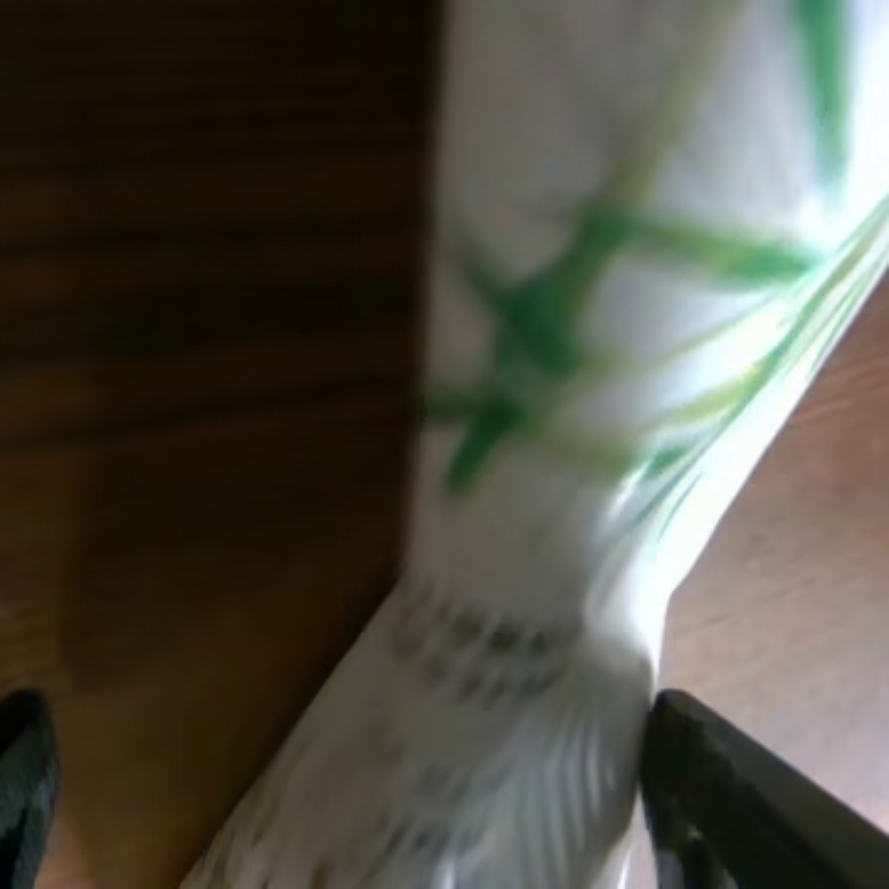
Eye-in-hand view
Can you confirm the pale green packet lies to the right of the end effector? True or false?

true

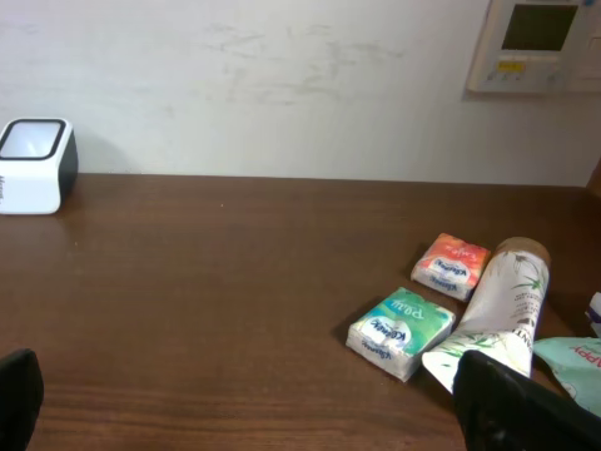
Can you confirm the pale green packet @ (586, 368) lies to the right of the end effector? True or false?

true

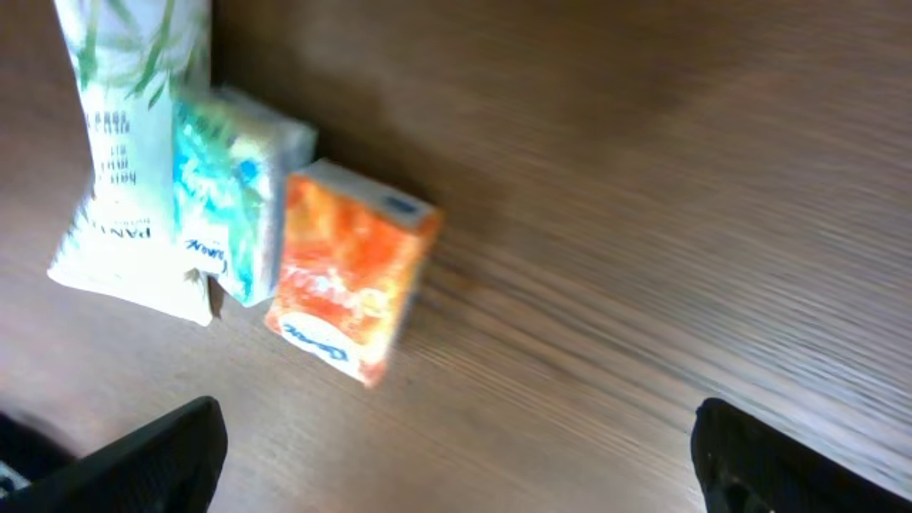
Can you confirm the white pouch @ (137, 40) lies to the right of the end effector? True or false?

false

